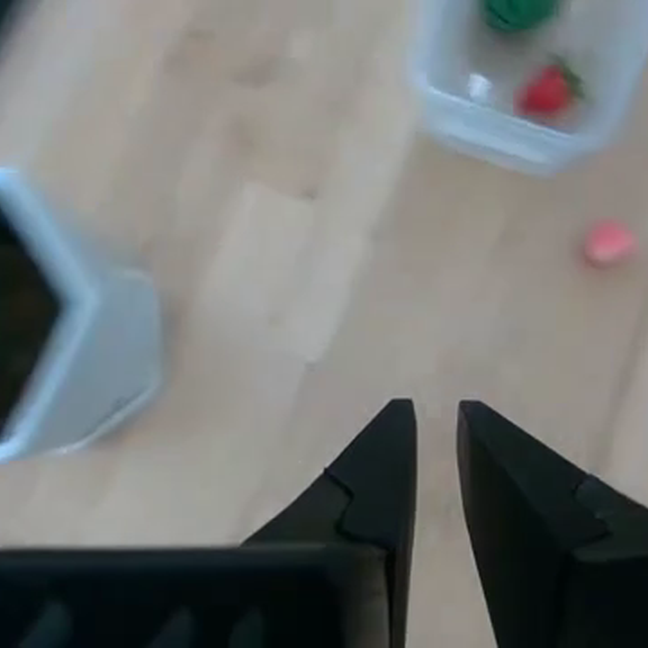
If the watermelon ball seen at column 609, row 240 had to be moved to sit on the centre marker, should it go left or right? left
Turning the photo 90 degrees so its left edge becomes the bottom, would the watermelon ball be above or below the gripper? above
